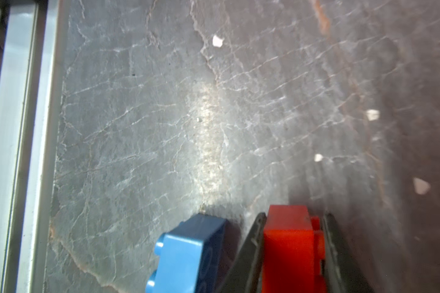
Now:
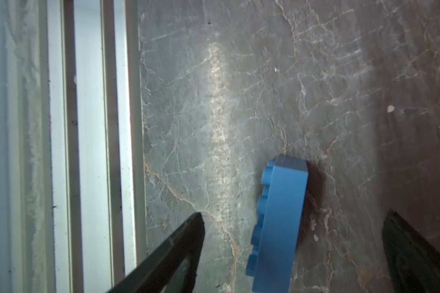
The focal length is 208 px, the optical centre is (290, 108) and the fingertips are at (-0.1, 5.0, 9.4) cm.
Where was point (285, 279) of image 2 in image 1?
out of view
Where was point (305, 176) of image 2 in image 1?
[199, 248]
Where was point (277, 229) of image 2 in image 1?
out of view
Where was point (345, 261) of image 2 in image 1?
out of view
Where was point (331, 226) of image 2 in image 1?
out of view
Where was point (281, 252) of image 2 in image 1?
out of view
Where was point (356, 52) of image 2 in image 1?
[281, 99]
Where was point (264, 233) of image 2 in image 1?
out of view
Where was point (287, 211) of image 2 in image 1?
[177, 291]
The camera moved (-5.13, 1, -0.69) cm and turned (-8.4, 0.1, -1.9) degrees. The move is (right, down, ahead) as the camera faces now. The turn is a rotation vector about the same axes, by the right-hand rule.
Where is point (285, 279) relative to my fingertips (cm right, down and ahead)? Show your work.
In image 1: out of view, so can't triangulate
Estimated depth ≈ 10.8 cm
Right of the camera ≈ -0.2 cm
Down from the camera ≈ 8.4 cm
Offset = (right, down, depth) - fingertips = (-0.2, 8.4, 10.8) - (-0.1, 5.0, 9.4) = (-0.1, 3.4, 1.4) cm
Between the fingers? no
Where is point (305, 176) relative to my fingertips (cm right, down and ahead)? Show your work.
In image 1: (199, 248)
Lens distortion: small
Without the rotation = (199, 248) rotated by (8.4, -0.1, 1.9) degrees = (202, 205)
Parallax in x = 202 - 305 = -103 px
Pixels from centre = 202 - 290 = -88 px
Depth = (focal length × move right - pixels from centre × move ahead) / parallax = (208 × (-5.13) - (-88) × (-0.69)) / (-103) = (-1067.04 - 60.72) / (-103) = -1127.76 / (-103) = 10.9 cm
Right of the camera ≈ 0.8 cm
Down from the camera ≈ 3.4 cm
Offset = (right, down, depth) - fingertips = (0.8, 3.4, 10.9) - (-0.1, 5.0, 9.4) = (0.9, -1.6, 1.5) cm
Between the fingers? no
